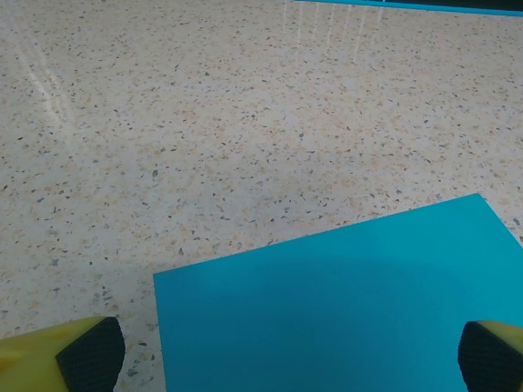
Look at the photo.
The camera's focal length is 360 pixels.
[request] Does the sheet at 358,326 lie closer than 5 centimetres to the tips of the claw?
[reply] No.
